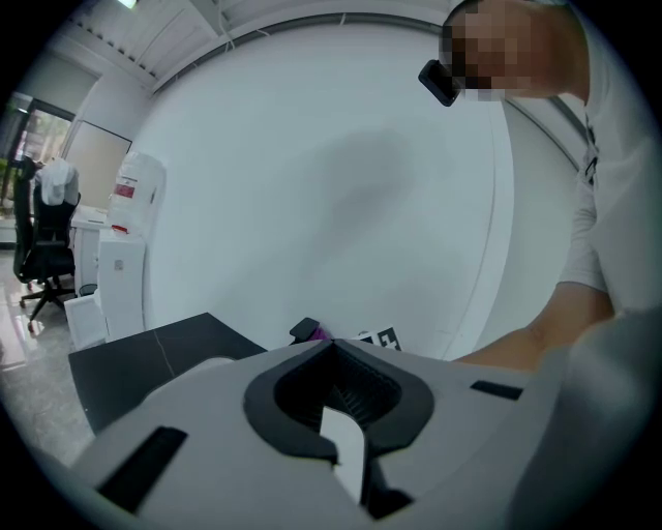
The z-distance from the camera to the spot at column 365, row 321 is 41.1 centimetres.
Measured from the camera, the farther of the spot at column 445, row 164 and the spot at column 245, row 188 is the spot at column 245, row 188.
The spot at column 365, row 321 and the spot at column 427, row 231 are 30.0 centimetres apart.
In this photo, of the spot at column 317, row 329 and the spot at column 242, row 200, the more distant one is the spot at column 242, row 200.
Of the spot at column 266, row 266 and the spot at column 427, row 231, the one with the larger depth is the spot at column 266, row 266.
The direct distance between the spot at column 242, row 200 and the spot at column 445, row 164 works out to 66.5 centimetres.
Taking depth into account, the spot at column 317, row 329 and the spot at column 266, row 266 are 24.1 centimetres apart.
